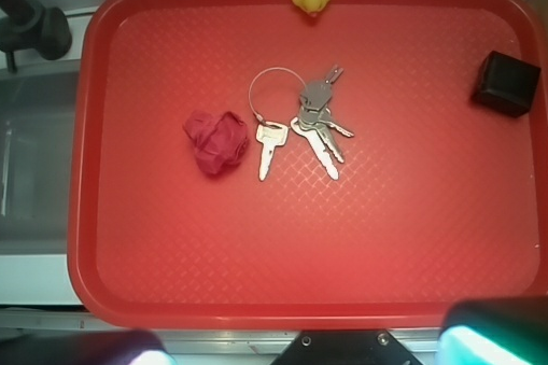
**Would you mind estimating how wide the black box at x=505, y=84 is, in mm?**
Around 50 mm, I'd say.

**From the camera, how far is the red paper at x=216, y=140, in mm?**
About 268 mm from the camera.

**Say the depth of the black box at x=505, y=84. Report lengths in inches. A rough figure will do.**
11 in from the camera.

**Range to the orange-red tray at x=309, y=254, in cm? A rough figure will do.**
The orange-red tray at x=309, y=254 sits about 29 cm away.

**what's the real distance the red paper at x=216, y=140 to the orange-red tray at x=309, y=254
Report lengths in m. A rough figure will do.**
I get 0.12 m.

